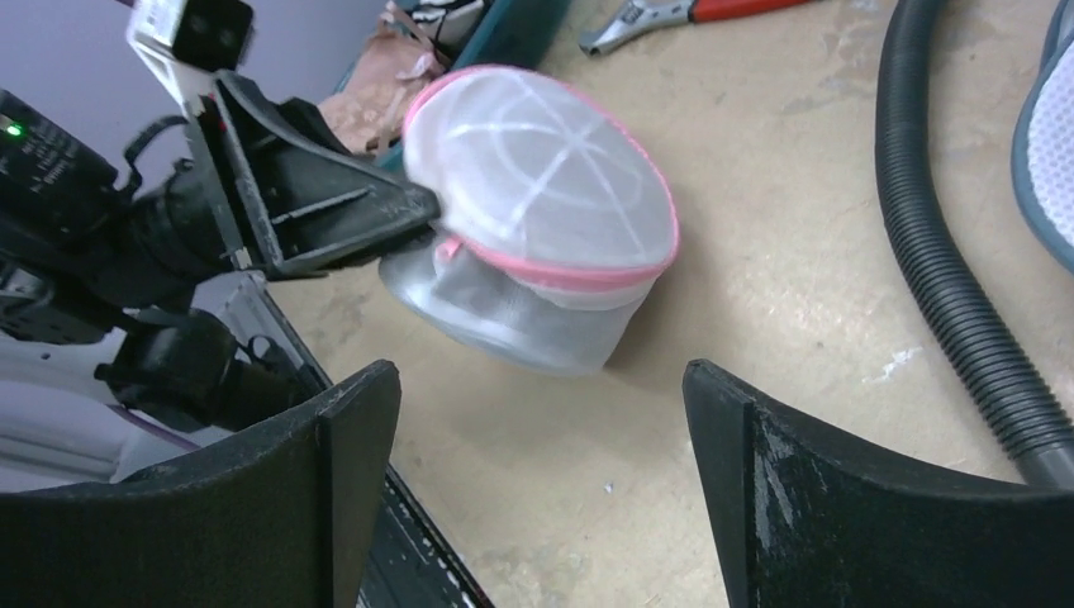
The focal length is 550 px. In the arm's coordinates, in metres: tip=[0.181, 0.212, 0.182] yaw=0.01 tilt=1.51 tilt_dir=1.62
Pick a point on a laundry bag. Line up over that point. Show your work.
Laundry bag: at (535, 271)
Going straight down, the gripper lands at: (745, 510)
Gap right in the picture ≈ -0.042 m
Gap up in the picture ≈ 0.088 m
Picture right, in the arm's axes = (cos(yaw), sin(yaw)) = (cos(0.01), sin(0.01)) = (1.000, 0.010)
Picture up, in the arm's axes = (-sin(yaw), cos(yaw)) = (-0.010, 1.000)
Move = gap right × picture right + gap up × picture up = -0.042 × (1.000, 0.010) + 0.088 × (-0.010, 1.000) = (-0.043, 0.088) m
Goal = tip + move = (0.181, 0.212) + (-0.043, 0.088) = (0.138, 0.300) m
Distance to move = √((-0.043)² + 0.088²) = 0.098 m
Already lined up (within 0.02 m)? 0.098 ≥ 0.02, so no
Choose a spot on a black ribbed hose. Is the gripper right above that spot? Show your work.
Black ribbed hose: at (1023, 412)
Going straight down, the gripper lands at: (745, 510)
Gap right in the picture ≈ 0.117 m
Gap up in the picture ≈ 0.014 m
Picture right, in the arm's axes = (cos(yaw), sin(yaw)) = (cos(0.01), sin(0.01)) = (1.000, 0.010)
Picture up, in the arm's axes = (-sin(yaw), cos(yaw)) = (-0.010, 1.000)
Move = gap right × picture right + gap up × picture up = 0.117 × (1.000, 0.010) + 0.014 × (-0.010, 1.000) = (0.117, 0.015) m
Goal = tip + move = (0.181, 0.212) + (0.117, 0.015) = (0.298, 0.227) m
Distance to move = √(0.117² + 0.015²) = 0.118 m
Lined up (within 0.02 m)? 0.118 ≥ 0.02, so no
